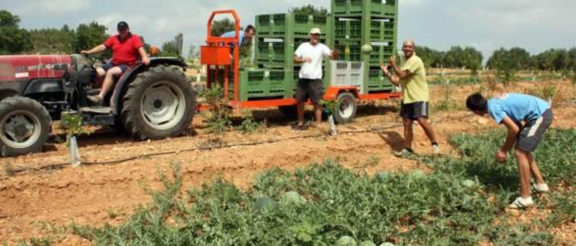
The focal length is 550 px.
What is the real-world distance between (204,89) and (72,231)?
17.1 ft

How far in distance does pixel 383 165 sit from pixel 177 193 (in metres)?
2.93

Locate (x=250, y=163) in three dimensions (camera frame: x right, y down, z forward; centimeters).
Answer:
(-47, 52, 700)

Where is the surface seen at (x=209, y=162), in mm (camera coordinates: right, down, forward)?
(-959, 486, 6734)

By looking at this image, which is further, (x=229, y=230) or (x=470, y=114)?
(x=470, y=114)

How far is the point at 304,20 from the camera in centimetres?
1030

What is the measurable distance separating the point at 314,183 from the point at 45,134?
3656 mm

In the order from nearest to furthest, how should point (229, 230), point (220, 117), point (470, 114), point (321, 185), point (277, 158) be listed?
point (229, 230)
point (321, 185)
point (277, 158)
point (220, 117)
point (470, 114)

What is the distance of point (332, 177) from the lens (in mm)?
6105

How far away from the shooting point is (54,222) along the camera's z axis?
516 cm

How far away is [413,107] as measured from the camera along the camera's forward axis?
790 cm

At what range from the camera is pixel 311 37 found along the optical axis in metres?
9.29

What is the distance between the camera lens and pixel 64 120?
274 inches

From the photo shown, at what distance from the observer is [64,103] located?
7.78 metres

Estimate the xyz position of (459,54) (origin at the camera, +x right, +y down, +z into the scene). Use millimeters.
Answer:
(17427, -6966, 56000)

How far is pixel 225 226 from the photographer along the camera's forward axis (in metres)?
4.59

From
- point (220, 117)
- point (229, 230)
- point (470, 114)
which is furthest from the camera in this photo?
point (470, 114)

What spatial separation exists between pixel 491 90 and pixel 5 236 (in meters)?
15.9

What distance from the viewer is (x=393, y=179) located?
19.7ft

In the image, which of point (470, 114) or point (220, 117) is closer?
point (220, 117)

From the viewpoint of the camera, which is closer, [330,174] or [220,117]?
[330,174]

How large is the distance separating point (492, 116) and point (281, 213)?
8.01 ft

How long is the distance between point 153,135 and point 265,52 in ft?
10.8
